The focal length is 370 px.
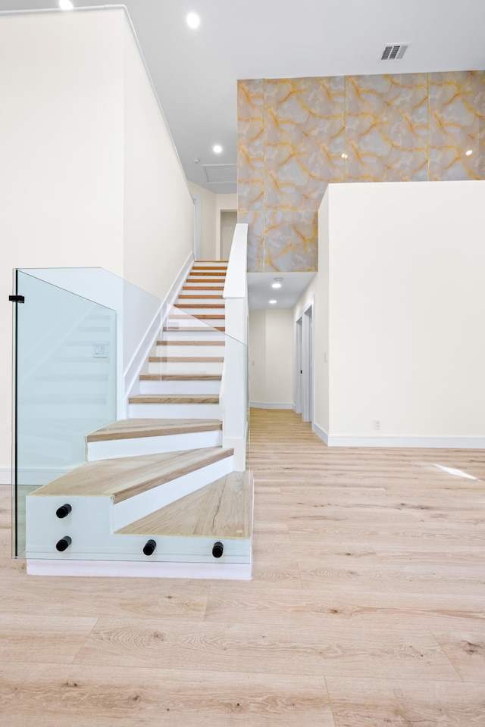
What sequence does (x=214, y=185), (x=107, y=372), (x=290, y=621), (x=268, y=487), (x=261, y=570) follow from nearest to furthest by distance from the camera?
(x=290, y=621), (x=261, y=570), (x=107, y=372), (x=268, y=487), (x=214, y=185)

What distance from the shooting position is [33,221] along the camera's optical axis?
2.93 meters

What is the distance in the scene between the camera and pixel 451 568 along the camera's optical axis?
1.70 metres

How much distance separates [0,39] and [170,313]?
101 inches

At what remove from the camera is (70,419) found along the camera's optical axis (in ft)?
6.34

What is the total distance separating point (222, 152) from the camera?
7.02 m

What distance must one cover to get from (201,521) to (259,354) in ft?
21.4

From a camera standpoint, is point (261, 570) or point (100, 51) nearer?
point (261, 570)

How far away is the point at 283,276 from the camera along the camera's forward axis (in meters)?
5.36

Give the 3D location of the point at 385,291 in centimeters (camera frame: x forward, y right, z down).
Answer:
(421, 164, -83)

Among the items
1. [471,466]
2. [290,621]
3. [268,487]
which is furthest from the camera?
[471,466]

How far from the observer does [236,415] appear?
243 cm

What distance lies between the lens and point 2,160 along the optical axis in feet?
9.57

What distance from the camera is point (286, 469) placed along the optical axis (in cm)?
329

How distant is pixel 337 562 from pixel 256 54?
587 centimetres

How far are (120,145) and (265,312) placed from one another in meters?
5.41

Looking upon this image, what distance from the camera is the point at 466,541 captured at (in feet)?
6.42

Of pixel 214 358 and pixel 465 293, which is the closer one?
pixel 214 358

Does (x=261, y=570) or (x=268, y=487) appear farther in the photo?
(x=268, y=487)

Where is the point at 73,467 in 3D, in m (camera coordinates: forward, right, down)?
(1.96, -0.90, 0.55)

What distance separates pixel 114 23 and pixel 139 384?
9.32ft

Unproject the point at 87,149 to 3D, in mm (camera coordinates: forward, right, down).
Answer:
(2912, -1226, -1694)

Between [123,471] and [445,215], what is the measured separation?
14.2 feet
